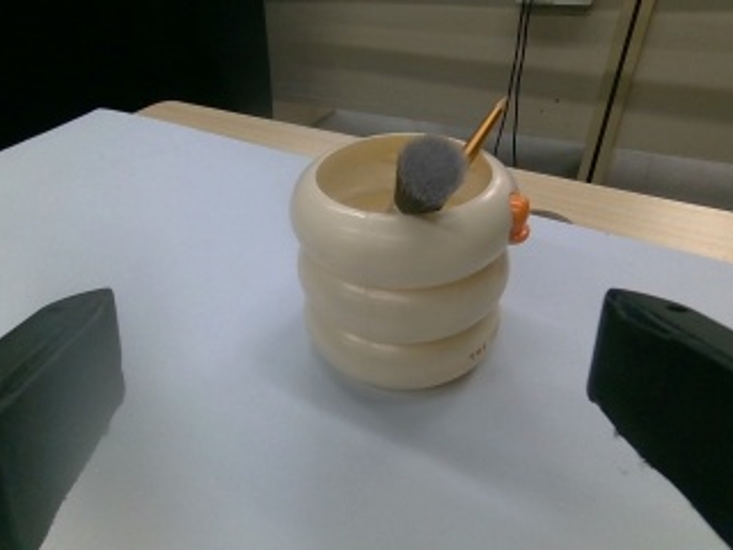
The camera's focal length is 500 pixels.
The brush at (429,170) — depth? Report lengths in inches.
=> 6.8 inches.
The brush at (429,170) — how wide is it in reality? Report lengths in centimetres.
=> 2.2 centimetres.
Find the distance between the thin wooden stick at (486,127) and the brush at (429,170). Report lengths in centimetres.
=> 7.4 centimetres.
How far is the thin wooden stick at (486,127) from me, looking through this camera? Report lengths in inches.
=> 8.9 inches.
